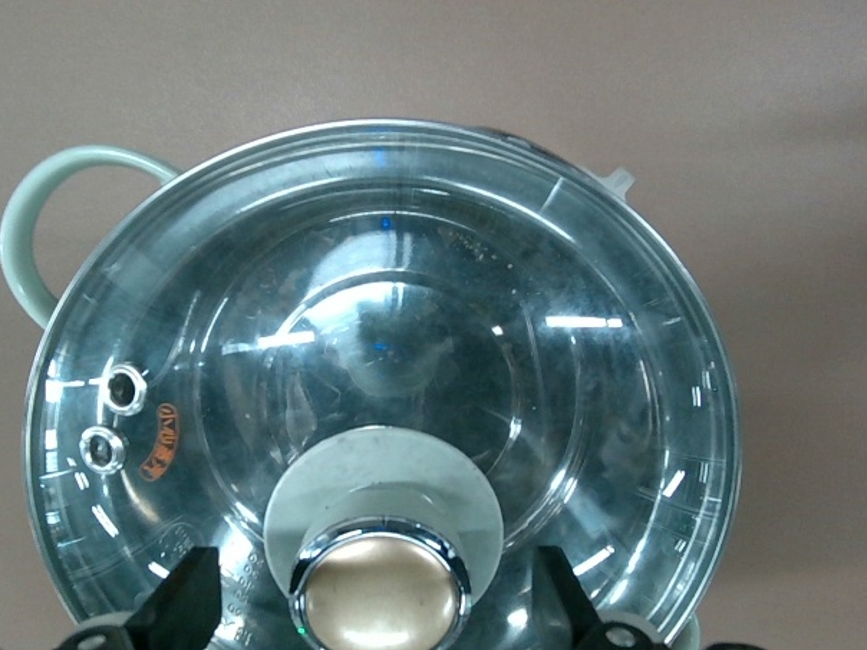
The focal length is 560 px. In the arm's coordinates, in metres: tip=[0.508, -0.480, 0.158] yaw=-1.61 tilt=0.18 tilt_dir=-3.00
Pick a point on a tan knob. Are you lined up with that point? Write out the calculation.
Tan knob: pixel (381, 601)
Going straight down, the gripper lands at: (377, 560)
Error right in the picture ~ 0.002 m
Error up in the picture ~ 0.011 m (as if seen from straight overhead; perspective puts the point's pixel below the landing spot)
Picture right, in the arm's axes = (cos(yaw), sin(yaw)) = (cos(-1.61), sin(-1.61)) = (-0.039, -0.999)
Picture up, in the arm's axes = (-sin(yaw), cos(yaw)) = (0.999, -0.039)
Move = error right * picture right + error up * picture up = 0.002 * (-0.039, -0.999) + 0.011 * (0.999, -0.039) = (0.011, -0.002) m
New position = tip + move = (0.508, -0.480) + (0.011, -0.002) = (0.519, -0.482) m
Distance to move = sqrt(0.011**2 + (-0.002)**2) = 0.011 m
Lined up (within 0.02 m)? 0.011 < 0.02, so yes
